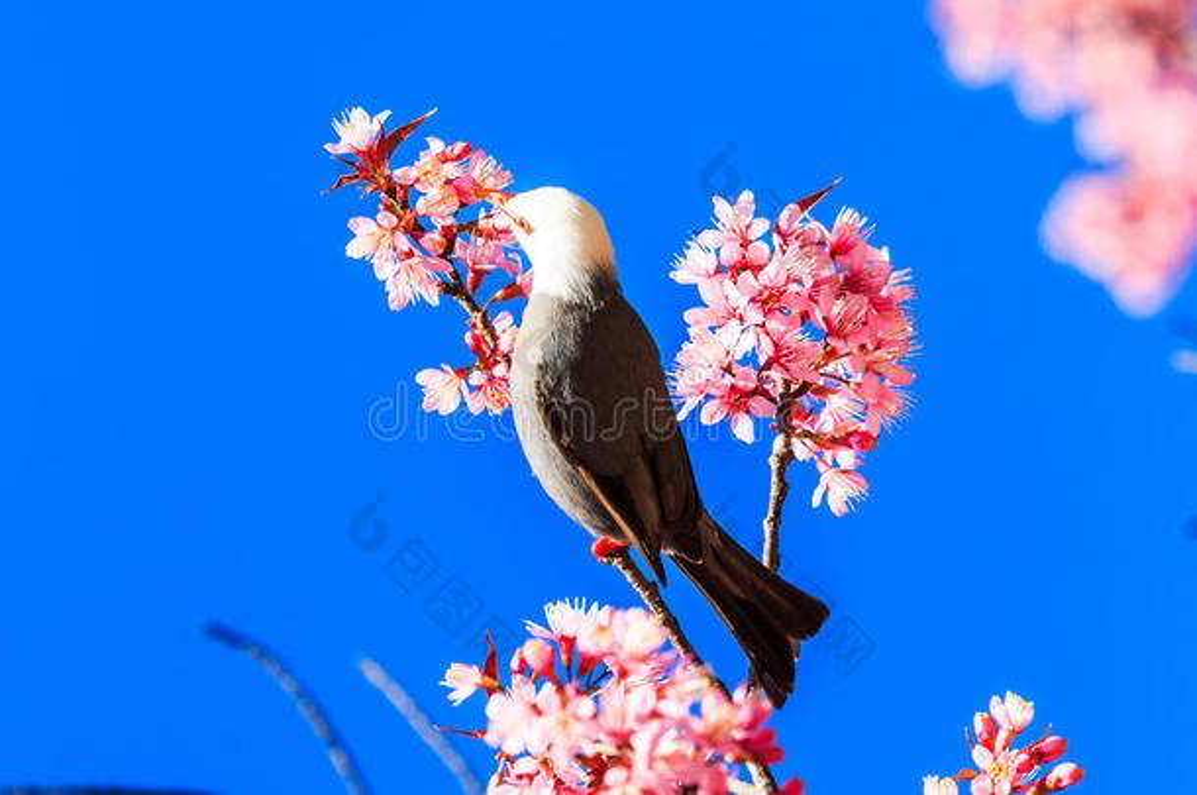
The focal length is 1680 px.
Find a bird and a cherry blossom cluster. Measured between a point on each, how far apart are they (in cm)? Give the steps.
Bird: at (628, 434), depth ≈ 66.5 cm
Cherry blossom cluster: at (797, 336), depth ≈ 63.7 cm
Difference across the image ≈ 7.4 cm
Depth difference = 66.5 − 63.7 = 2.8 cm
Distance = √(difference across the image² + depth difference²) = √(7.4² + 2.8²) = 7.9 cm
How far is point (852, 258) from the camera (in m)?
0.65
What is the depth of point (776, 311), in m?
0.64
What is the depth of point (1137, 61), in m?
0.39
